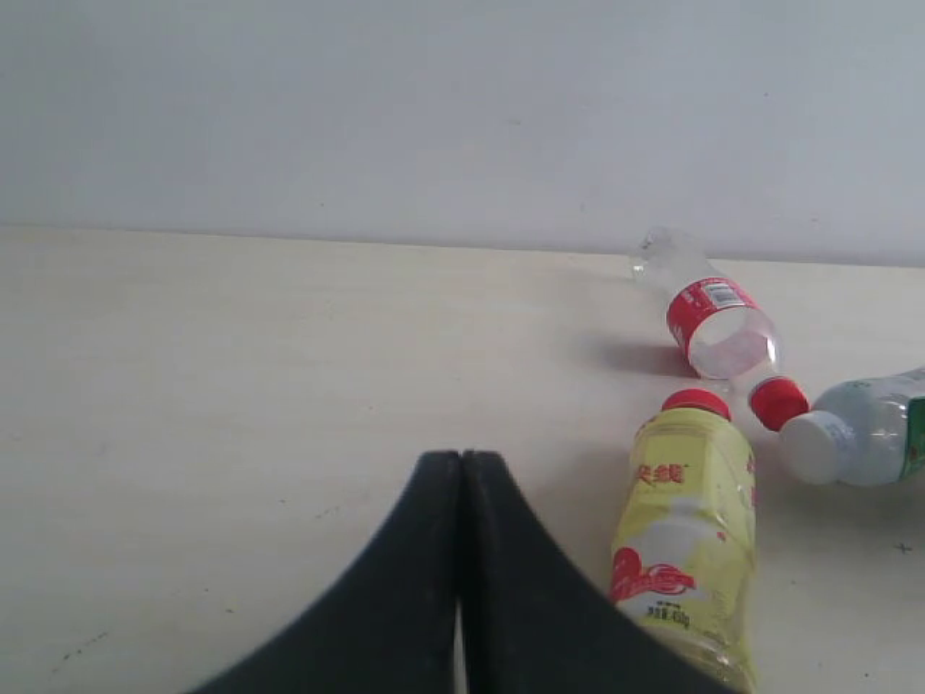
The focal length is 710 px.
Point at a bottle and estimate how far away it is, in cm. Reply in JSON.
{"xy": [685, 531], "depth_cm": 31.1}
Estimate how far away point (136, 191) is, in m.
0.639
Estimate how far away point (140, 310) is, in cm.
53.7
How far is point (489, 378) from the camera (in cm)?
50.4
